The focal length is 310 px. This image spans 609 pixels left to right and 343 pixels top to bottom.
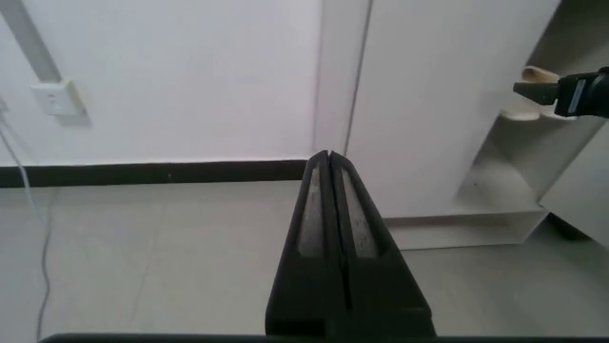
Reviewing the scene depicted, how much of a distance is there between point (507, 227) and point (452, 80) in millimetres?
500

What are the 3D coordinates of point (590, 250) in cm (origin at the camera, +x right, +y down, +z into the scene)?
(66.5, 17.7, 70.8)

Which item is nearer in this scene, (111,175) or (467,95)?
(467,95)

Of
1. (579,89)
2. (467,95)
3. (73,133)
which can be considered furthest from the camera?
(73,133)

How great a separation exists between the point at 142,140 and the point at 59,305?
348 millimetres

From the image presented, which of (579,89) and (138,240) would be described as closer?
(579,89)

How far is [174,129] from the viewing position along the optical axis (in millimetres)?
665

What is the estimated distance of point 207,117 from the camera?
65.5cm

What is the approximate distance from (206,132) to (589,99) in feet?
2.046

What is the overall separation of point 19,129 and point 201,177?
14.63 inches

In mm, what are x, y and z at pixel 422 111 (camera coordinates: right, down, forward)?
(161, -85, 420)

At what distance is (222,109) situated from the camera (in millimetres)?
646

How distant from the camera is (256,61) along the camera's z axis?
589 millimetres

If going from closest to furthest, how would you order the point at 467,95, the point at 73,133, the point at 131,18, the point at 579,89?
1. the point at 579,89
2. the point at 467,95
3. the point at 131,18
4. the point at 73,133

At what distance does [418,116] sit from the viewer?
42.4cm

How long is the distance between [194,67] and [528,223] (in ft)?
2.551

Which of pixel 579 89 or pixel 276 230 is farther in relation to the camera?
pixel 276 230

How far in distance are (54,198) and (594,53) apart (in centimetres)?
110.9

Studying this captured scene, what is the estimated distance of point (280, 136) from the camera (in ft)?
2.318

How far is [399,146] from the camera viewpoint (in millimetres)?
457

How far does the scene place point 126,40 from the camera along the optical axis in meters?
0.541

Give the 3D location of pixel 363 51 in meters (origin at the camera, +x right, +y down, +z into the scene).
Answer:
(0.068, -0.140, 0.351)

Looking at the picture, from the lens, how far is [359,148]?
44.8 cm
